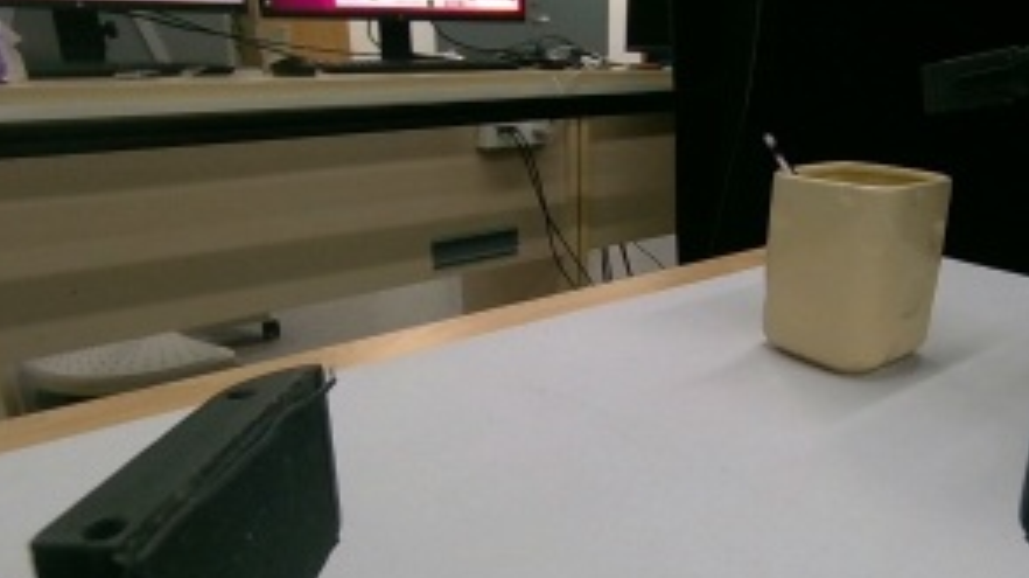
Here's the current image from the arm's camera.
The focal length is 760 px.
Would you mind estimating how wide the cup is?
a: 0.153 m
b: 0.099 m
b: 0.099 m
